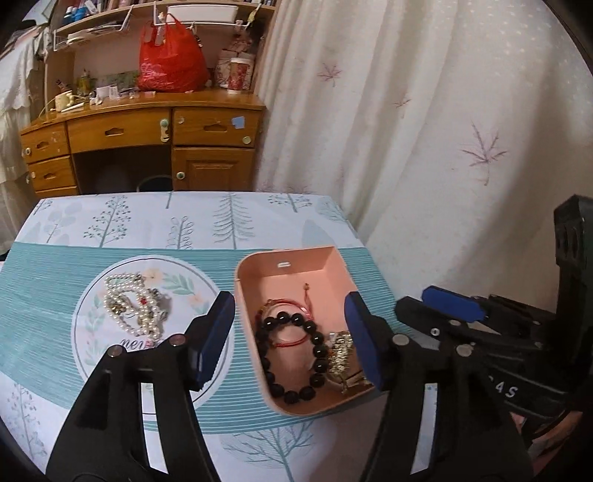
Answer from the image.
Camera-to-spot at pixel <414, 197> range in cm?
35.0cm
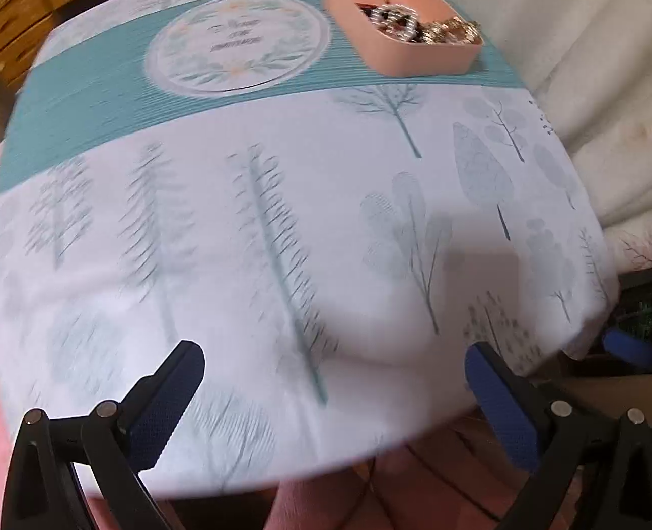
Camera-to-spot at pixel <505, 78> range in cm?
31.8cm
